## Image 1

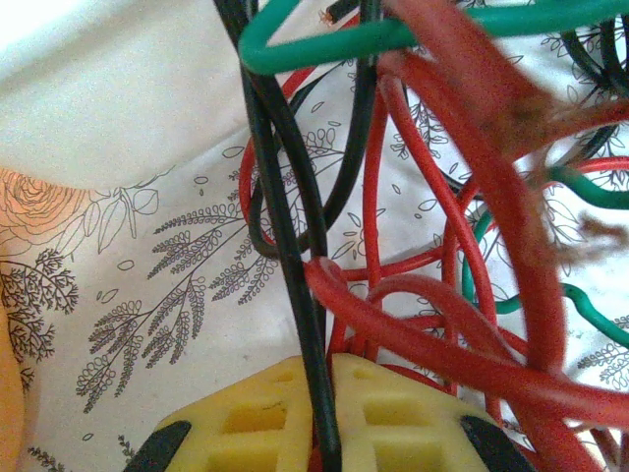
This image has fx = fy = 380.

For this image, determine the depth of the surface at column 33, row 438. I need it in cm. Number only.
11.0
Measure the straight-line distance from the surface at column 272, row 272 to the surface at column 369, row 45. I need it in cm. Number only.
7.2
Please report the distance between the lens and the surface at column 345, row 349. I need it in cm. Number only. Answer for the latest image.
9.9
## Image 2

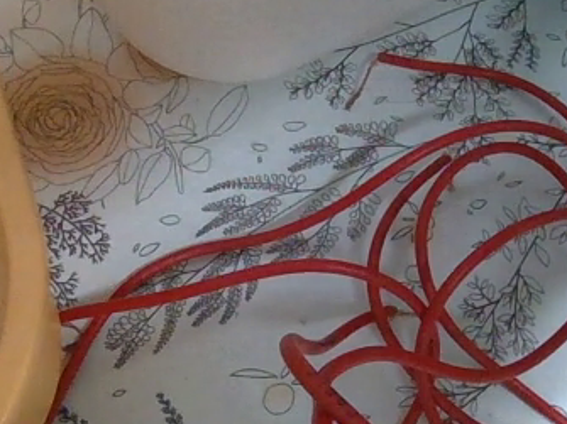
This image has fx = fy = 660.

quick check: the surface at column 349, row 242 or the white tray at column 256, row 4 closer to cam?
white tray at column 256, row 4
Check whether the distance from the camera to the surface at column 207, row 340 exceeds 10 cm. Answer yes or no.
Yes.
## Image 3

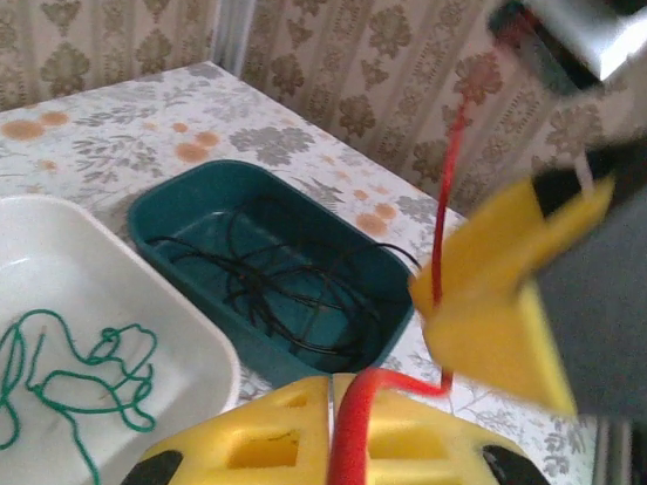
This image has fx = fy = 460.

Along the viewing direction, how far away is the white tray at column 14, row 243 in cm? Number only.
35.9
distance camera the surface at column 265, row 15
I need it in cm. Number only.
72.5
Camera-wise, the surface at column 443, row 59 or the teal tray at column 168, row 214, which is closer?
teal tray at column 168, row 214
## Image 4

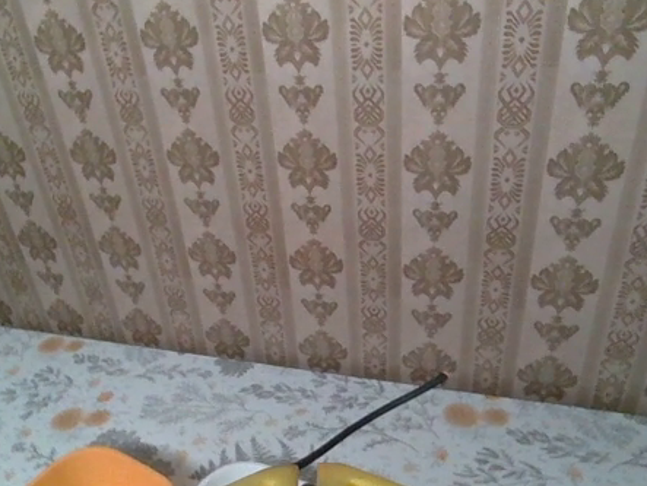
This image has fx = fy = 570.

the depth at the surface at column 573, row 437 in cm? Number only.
64.2
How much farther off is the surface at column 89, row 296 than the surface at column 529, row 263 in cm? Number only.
21.4
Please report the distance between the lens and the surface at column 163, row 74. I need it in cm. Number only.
63.3
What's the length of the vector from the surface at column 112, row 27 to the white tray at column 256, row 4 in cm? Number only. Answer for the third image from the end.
7.5
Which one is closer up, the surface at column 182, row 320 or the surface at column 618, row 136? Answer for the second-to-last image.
surface at column 182, row 320
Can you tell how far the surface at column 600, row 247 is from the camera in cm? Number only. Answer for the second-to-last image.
9.9
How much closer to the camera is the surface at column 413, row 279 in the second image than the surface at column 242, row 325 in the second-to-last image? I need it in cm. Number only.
13.8
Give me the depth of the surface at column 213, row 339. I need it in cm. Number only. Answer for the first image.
10.7
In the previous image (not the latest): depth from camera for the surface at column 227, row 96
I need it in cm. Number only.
68.2
